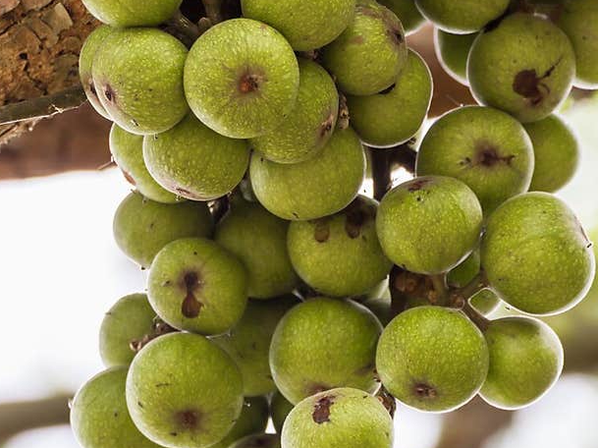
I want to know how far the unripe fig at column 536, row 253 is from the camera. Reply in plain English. Depth: 483 millimeters.
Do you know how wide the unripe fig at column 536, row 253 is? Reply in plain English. Roughly 31 millimeters.
